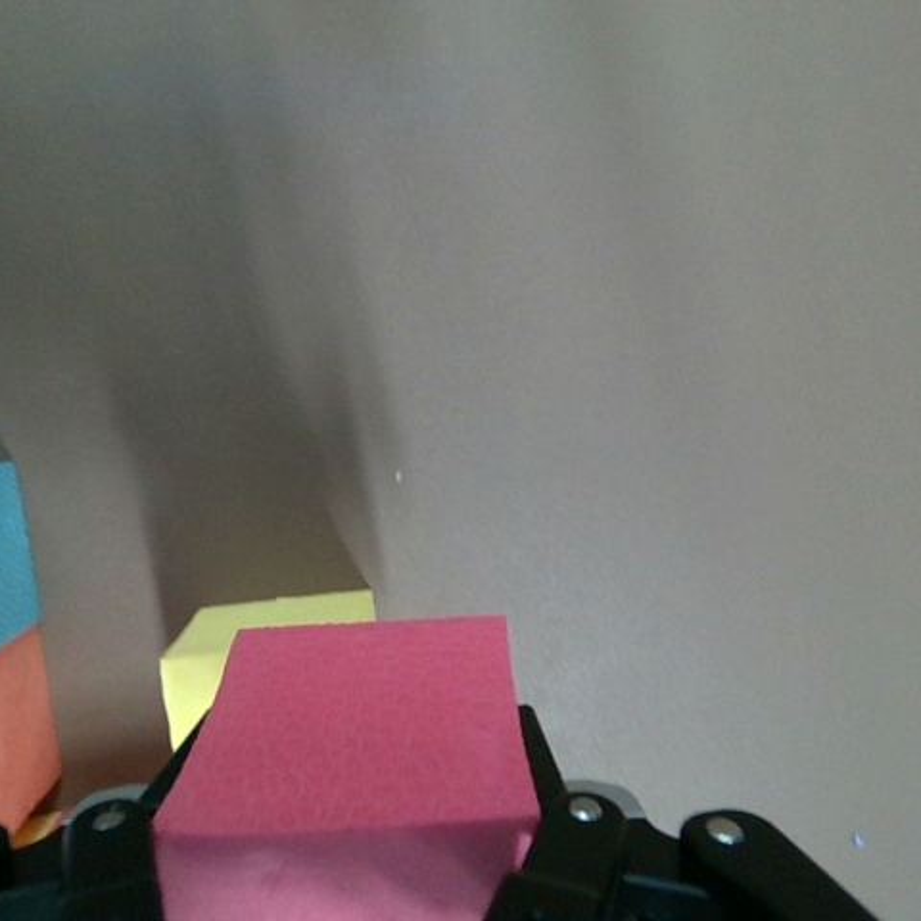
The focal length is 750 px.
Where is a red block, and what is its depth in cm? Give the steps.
Location: (357, 785)
Edge pixels: (185, 769), (526, 769)
Span in pixels = 526 - 185 = 341 px
Real span ~ 5.7 cm
Depth = focal length * real span / span in pixels = 750 * 5.7 / 341 = 12.5 cm
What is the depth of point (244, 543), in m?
0.27
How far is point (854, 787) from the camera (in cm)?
30.2
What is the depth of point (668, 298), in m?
0.28
